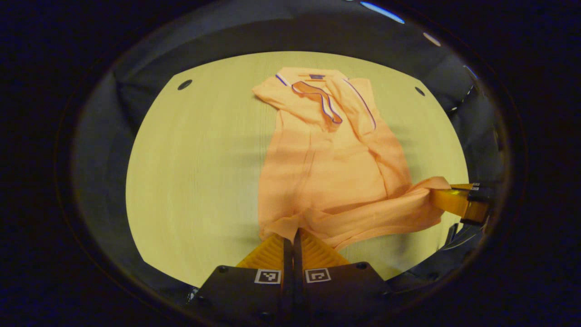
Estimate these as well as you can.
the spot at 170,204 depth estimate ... 28.1 cm
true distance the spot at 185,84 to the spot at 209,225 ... 68.0 cm
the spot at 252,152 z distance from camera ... 33.9 cm
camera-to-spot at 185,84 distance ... 43.5 cm
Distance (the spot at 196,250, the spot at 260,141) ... 35.4 cm
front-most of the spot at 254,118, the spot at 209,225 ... the spot at 209,225
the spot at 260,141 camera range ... 35.0 cm
